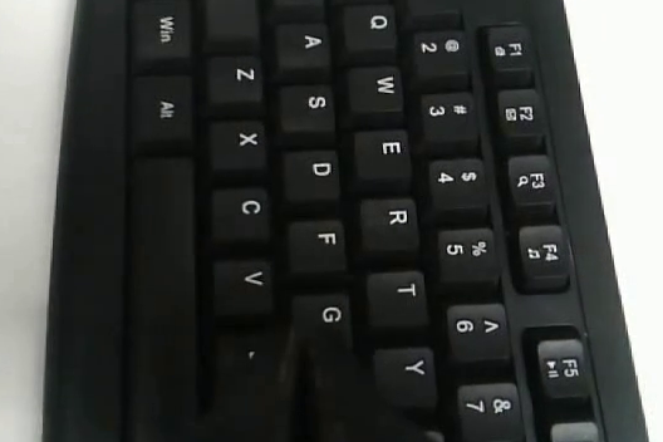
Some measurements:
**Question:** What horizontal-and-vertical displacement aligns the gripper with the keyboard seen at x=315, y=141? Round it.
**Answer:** 0 cm right / 4 cm up

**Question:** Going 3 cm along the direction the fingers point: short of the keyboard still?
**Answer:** yep

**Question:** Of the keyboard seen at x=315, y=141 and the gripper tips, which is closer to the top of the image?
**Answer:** the keyboard seen at x=315, y=141

